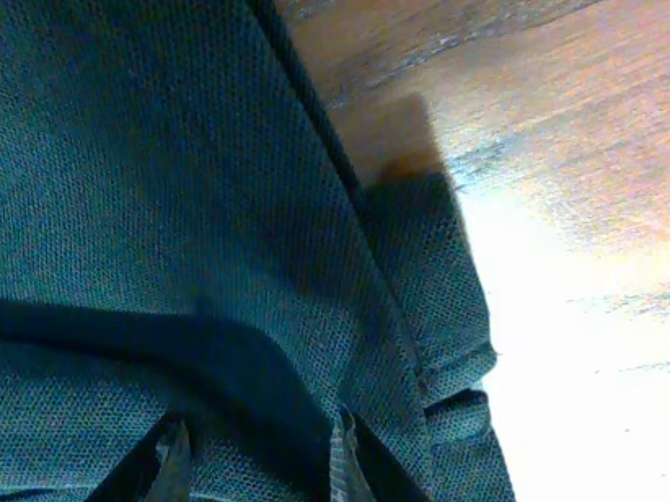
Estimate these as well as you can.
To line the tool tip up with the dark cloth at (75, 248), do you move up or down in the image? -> up
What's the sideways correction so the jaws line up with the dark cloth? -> left by 35 mm
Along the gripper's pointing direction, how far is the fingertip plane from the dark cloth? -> 20 mm
